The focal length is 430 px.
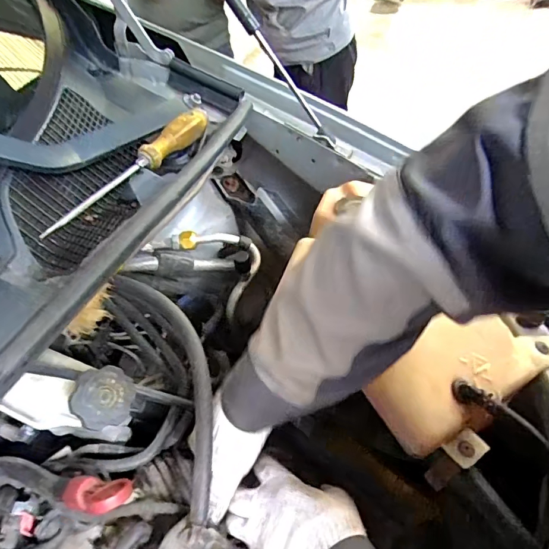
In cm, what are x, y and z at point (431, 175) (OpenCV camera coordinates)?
(10.1, -6.4, 27.6)

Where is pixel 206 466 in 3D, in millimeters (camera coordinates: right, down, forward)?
(-57, 162, 361)

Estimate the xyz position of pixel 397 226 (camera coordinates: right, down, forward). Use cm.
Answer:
(8.0, -3.1, 27.6)

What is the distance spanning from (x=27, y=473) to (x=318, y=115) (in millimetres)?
554

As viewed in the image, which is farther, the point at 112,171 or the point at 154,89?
the point at 154,89

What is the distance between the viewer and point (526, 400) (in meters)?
0.47

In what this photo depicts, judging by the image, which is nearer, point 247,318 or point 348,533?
point 348,533

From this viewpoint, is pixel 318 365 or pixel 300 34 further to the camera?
pixel 300 34

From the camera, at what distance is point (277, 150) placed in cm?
63.4

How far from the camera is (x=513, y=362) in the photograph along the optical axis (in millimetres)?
446

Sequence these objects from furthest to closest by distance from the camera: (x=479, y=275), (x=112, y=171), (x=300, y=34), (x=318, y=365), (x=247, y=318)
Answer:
(x=300, y=34)
(x=247, y=318)
(x=112, y=171)
(x=318, y=365)
(x=479, y=275)

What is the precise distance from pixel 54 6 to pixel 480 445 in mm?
822

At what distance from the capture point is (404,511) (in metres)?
0.47

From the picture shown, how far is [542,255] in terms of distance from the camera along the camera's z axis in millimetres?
258

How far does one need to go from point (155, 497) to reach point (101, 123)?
0.44 meters

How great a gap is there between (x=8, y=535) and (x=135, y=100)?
53.5 centimetres

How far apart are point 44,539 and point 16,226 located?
0.946 ft

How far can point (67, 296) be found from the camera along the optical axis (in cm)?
34.3

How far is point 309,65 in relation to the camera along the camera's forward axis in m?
1.62

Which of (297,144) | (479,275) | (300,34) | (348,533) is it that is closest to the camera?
(479,275)

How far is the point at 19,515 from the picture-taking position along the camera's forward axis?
1.343 feet

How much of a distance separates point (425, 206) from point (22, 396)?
1.455ft

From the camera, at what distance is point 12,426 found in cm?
47.9
